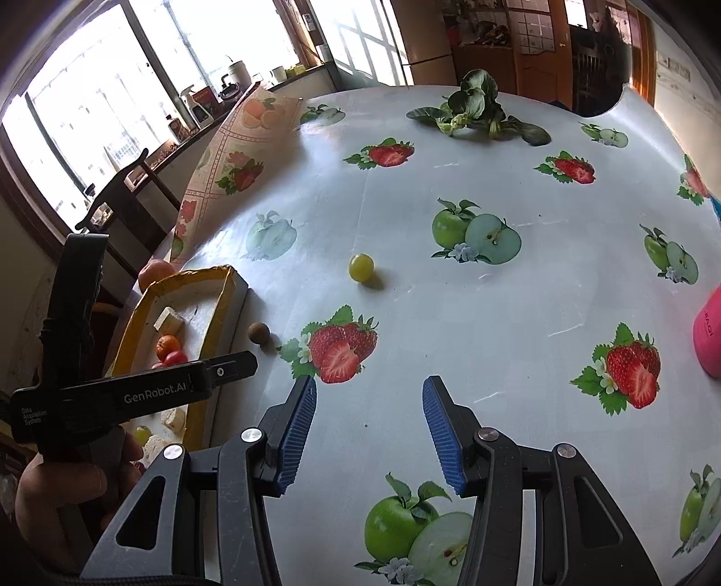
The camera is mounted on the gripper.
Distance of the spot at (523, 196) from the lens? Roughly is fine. 0.26 metres
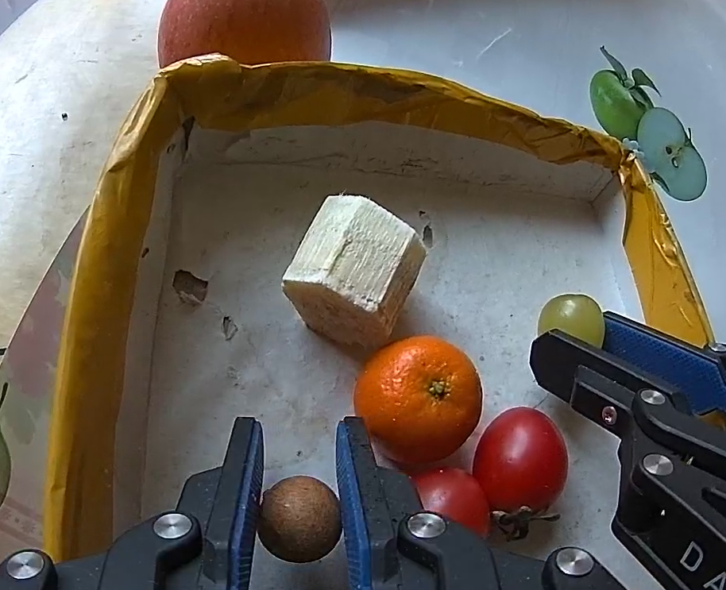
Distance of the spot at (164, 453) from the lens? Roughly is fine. 0.12 metres
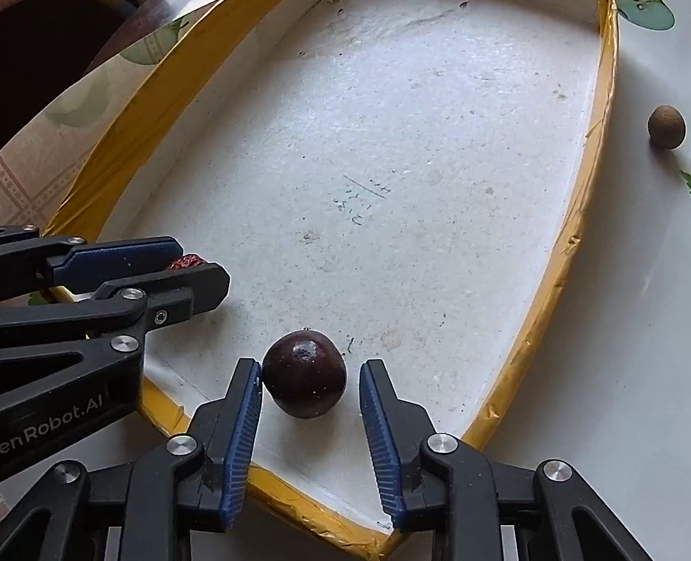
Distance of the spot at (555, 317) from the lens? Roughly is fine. 0.13 metres
